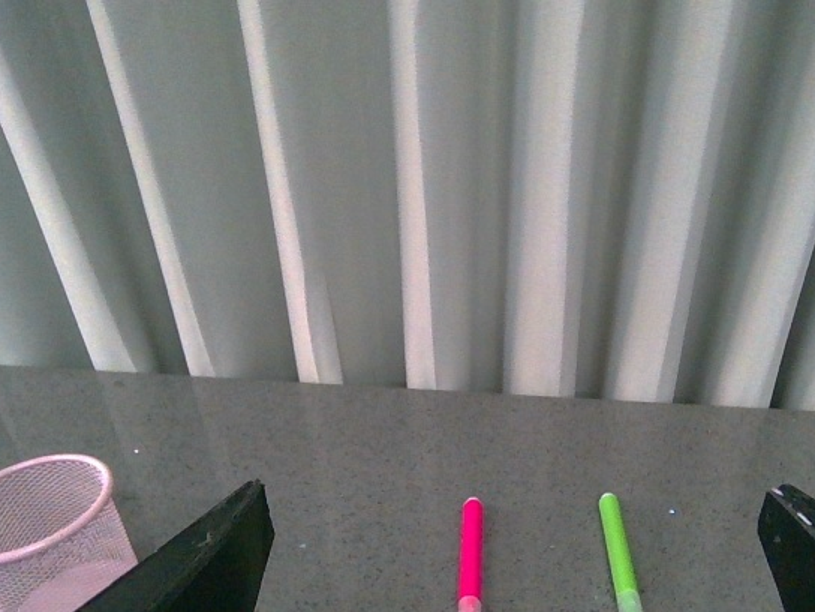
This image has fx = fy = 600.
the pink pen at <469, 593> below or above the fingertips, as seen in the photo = below
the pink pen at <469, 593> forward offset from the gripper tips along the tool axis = 19.6 cm
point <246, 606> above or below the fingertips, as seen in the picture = below
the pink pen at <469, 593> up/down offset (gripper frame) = down: 26.4 cm
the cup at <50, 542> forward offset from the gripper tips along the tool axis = 15.0 cm
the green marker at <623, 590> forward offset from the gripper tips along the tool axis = 20.0 cm
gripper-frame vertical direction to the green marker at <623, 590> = down
